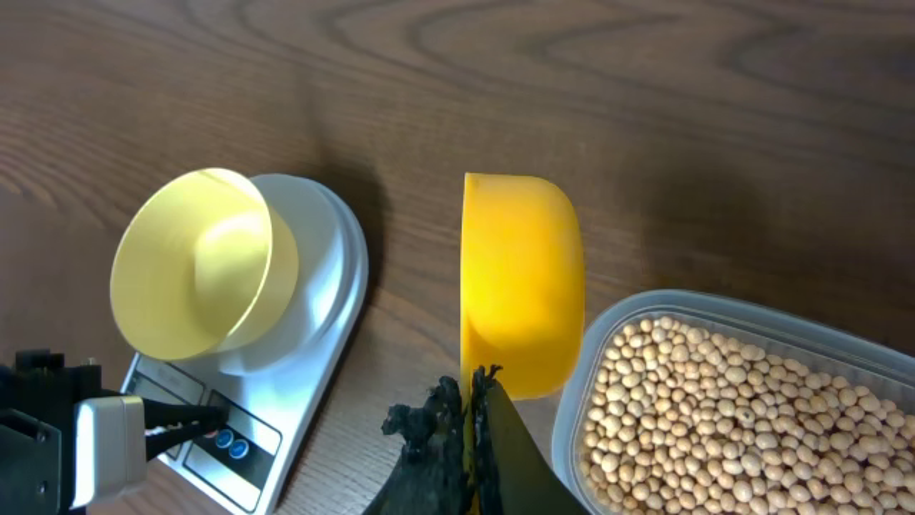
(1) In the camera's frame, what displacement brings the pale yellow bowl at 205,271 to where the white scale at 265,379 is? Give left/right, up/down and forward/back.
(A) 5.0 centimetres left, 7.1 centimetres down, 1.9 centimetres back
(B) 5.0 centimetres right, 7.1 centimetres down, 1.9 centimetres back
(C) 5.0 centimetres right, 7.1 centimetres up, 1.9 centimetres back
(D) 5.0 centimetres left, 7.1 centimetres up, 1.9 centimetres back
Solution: B
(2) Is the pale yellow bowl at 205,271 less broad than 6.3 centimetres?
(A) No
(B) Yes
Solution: A
